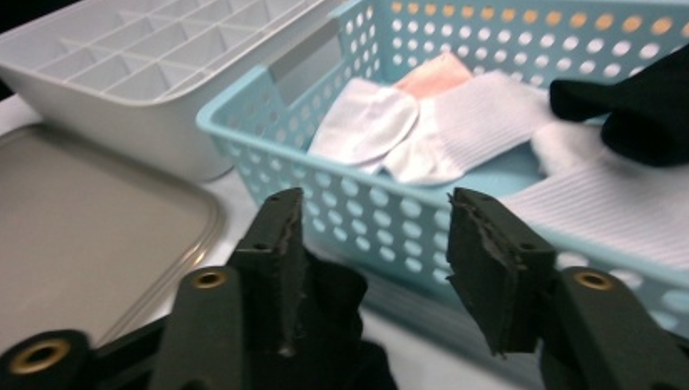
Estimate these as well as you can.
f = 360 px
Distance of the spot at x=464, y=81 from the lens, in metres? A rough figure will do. Roughly 0.28 m from the viewpoint.
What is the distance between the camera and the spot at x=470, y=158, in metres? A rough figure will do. I'd estimate 0.25 m.
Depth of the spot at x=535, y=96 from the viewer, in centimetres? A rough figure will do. 25 cm, roughly.
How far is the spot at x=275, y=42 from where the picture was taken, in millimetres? Maybe 279 mm.
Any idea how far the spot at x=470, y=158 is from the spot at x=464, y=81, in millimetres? 75 mm or so.
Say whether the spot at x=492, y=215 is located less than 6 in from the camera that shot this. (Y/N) Y.
